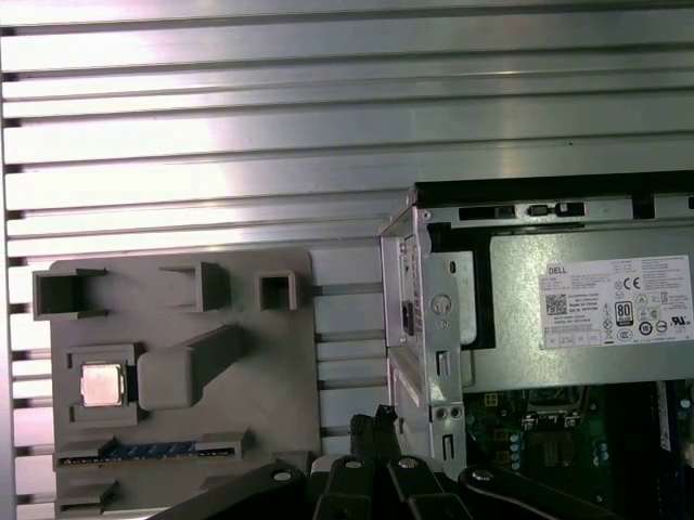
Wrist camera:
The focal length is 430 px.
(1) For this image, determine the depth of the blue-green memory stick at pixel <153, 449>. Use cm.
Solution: approximately 34.4 cm
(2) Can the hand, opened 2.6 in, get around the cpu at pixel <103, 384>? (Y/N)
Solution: Y
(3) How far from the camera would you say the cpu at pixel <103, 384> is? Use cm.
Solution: approximately 34.2 cm
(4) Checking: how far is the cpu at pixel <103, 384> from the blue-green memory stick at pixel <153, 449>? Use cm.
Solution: approximately 6.6 cm
